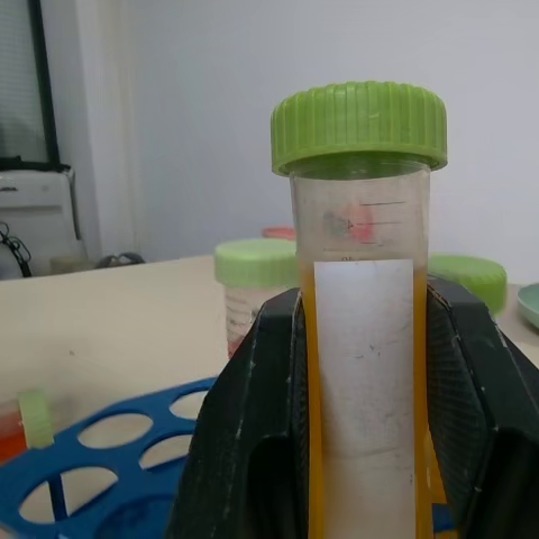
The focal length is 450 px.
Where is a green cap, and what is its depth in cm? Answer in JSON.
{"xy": [349, 117], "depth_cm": 7.3}
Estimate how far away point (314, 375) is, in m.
0.083
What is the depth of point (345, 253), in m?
0.081
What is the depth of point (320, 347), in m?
0.083
